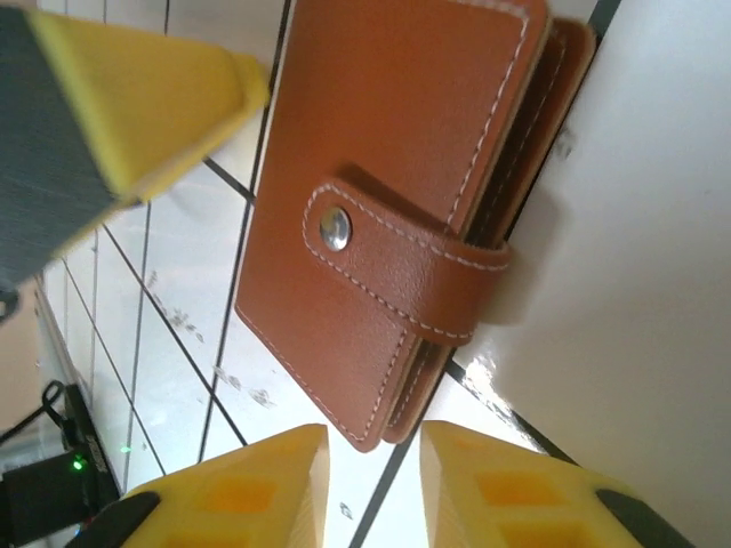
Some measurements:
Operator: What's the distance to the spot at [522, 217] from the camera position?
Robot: 9.2 cm
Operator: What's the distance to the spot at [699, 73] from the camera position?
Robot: 6.9 cm
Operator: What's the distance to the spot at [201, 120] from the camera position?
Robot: 9.8 cm
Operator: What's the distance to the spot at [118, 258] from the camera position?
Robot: 30.5 cm
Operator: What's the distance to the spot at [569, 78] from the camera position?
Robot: 7.8 cm
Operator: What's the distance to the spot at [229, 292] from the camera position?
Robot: 19.0 cm
